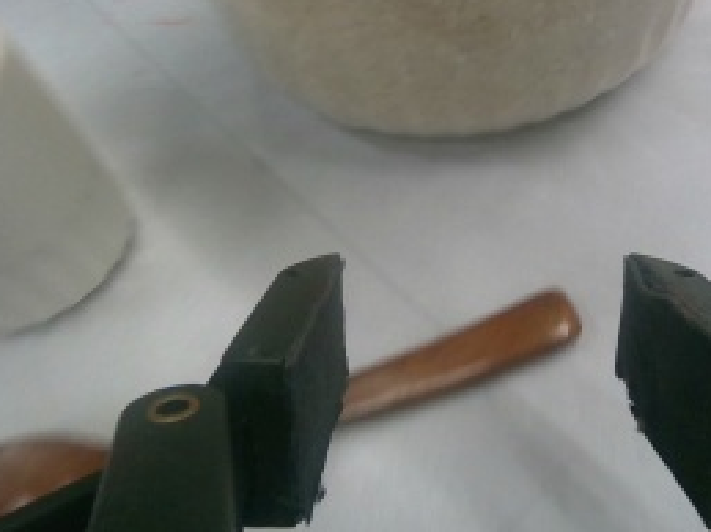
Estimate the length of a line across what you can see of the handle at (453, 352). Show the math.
Real size: about 1.3 cm
Opposite edges: (446, 336), (465, 382)
Size in the image = sqrt((465 - 446)^2 + (382 - 336)^2) = 50 px
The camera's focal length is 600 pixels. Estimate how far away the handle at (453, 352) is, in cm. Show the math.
Distance = focal length * real size / size in the image = 600 * 1.3 / 50 = 15.6 cm
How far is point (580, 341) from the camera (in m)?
0.154
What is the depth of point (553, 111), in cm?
17.9
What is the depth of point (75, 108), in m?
0.238
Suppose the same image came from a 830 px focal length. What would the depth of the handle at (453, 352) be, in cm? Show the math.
Distance = focal length * real size / size in the image = 830 * 1.3 / 50 = 21.6 cm
